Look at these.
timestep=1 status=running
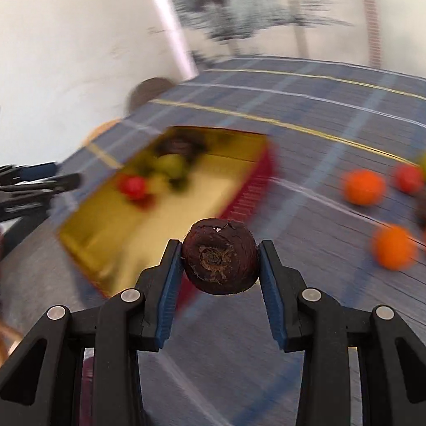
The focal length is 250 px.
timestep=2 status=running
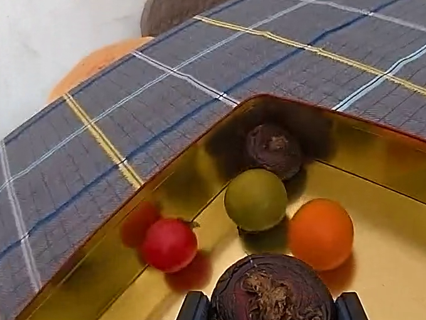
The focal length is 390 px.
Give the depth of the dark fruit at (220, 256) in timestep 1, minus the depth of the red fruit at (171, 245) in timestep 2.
-106 mm.
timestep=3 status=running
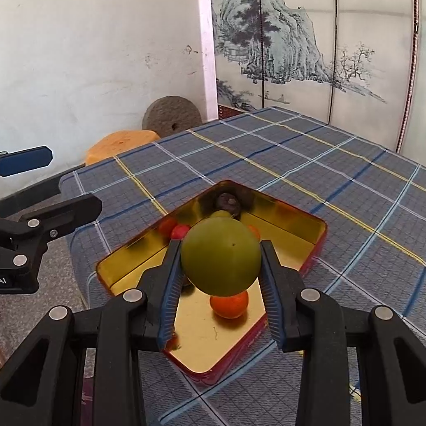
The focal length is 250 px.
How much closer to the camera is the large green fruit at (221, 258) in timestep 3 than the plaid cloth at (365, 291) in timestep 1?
66 mm.
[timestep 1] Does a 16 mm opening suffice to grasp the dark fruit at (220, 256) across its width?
No.
